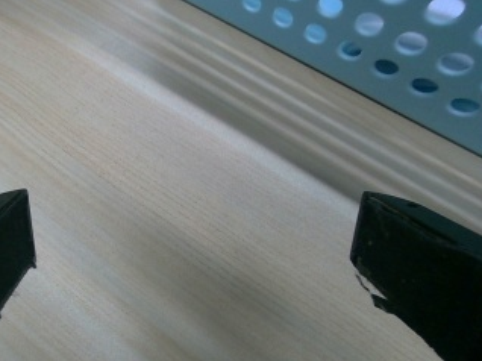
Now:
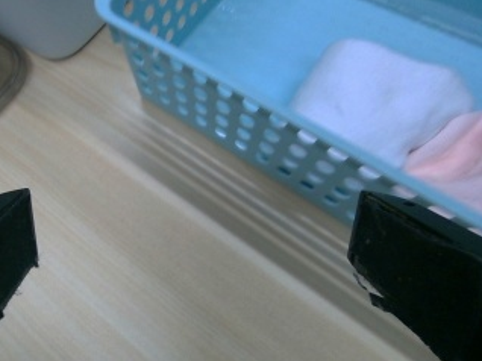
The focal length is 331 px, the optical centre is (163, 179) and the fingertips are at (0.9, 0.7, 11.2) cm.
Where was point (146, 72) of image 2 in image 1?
out of view
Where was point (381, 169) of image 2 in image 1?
out of view
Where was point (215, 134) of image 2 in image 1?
[273, 23]
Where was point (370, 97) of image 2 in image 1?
out of view
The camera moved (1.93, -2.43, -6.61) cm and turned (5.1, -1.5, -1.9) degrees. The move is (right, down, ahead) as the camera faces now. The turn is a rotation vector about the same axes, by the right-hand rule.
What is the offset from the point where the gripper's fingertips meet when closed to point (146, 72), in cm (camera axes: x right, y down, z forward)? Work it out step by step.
Same point in image 1: out of view, so can't triangulate
Depth by eye ≈ 20.2 cm
Right of the camera = (x − centre x) × depth / focal length = (146 − 163) × 20.2 / 331 = -1.0 cm
Down from the camera = (y − centre y) × depth / focal length = (72 − 179) × 20.2 / 331 = -6.5 cm
From the fingertips = (right, down, depth) − fingertips = (-1.0, -6.5, 20.2) − (0.9, 0.7, 11.2) = (-1.9, -7.2, 9.0) cm
Between the fingers? no
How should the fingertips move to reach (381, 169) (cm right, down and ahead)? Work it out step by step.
Same point in image 1: out of view, so can't triangulate
Depth by eye ≈ 12.9 cm
Right of the camera = (x − centre x) × depth / focal length = (381 − 163) × 12.9 / 331 = 8.5 cm
Down from the camera = (y − centre y) × depth / focal length = (169 − 179) × 12.9 / 331 = -0.4 cm
From the fingertips = (right, down, depth) − fingertips = (8.5, -0.4, 12.9) − (0.9, 0.7, 11.2) = (7.6, -1.1, 1.7) cm
Between the fingers? no
